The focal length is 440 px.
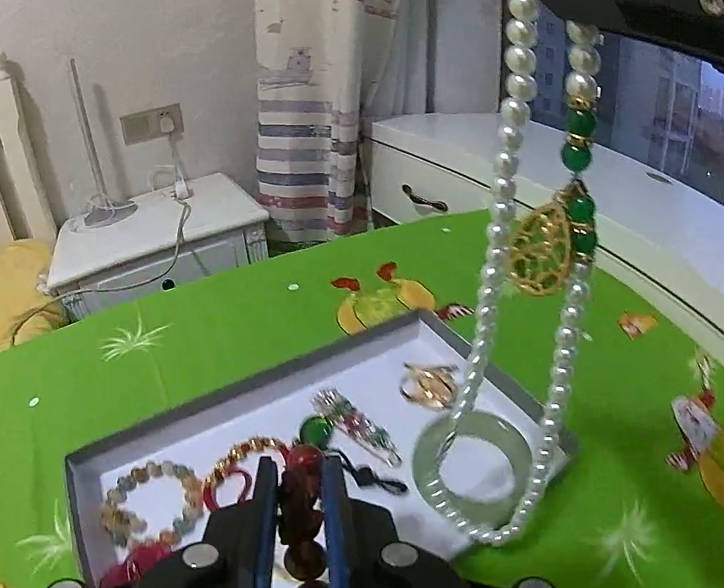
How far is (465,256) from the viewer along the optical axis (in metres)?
0.50

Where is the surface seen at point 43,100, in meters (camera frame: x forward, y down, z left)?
(0.896, -0.575, 0.826)

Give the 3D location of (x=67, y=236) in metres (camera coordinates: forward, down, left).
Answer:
(0.973, -0.180, 0.756)

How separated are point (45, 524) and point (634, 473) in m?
0.42

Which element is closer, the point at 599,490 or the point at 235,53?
the point at 599,490

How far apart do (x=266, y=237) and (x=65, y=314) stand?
1.748ft

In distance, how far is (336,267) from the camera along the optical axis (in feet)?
1.56

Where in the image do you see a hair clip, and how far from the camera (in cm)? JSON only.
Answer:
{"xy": [360, 429], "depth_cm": 28.7}

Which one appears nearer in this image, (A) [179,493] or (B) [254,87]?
(A) [179,493]

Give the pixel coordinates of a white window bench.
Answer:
[548,156]

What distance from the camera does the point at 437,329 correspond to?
35.0 cm

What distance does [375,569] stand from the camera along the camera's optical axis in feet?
0.24

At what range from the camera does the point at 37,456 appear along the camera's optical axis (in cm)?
25.5

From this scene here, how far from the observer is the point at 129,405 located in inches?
12.06

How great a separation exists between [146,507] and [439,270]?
0.36 m

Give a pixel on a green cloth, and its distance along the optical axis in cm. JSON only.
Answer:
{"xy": [174, 350], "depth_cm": 36.2}

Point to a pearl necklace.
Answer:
(508, 178)

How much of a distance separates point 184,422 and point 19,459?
0.502 ft

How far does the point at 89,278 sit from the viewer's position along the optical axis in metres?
0.82

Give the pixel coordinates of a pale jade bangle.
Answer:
(468, 465)

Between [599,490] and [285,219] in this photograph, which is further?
[285,219]

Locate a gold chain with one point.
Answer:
(246, 451)

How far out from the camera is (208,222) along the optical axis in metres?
0.96
